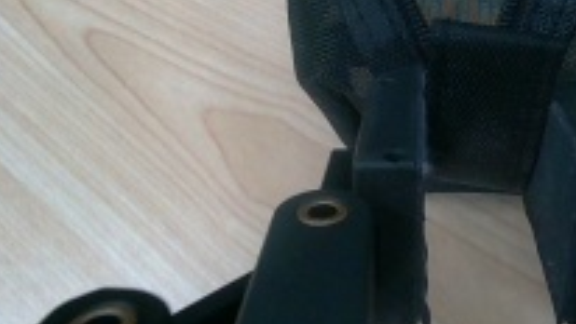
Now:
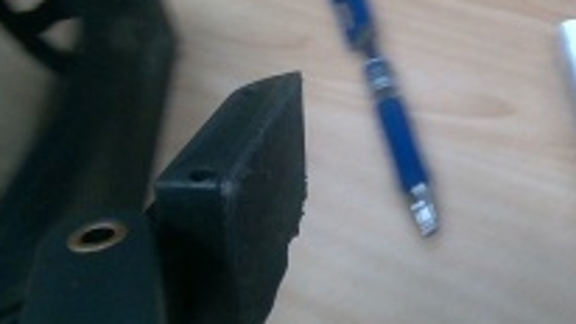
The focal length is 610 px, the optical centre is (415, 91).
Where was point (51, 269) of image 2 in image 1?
on the gripper
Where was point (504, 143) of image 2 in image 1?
out of view
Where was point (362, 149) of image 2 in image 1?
out of view
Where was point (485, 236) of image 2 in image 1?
out of view
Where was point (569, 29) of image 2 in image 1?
out of view
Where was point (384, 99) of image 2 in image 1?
out of view
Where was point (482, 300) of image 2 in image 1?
out of view
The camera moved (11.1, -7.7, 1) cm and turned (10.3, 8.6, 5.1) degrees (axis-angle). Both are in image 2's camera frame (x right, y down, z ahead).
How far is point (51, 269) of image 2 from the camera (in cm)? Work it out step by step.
In image 1: it moves with the camera, so can't triangulate
Depth by eye ≈ 6.1 cm
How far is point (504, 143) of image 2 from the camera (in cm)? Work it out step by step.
In image 1: out of view, so can't triangulate
Depth by eye ≈ 22.1 cm
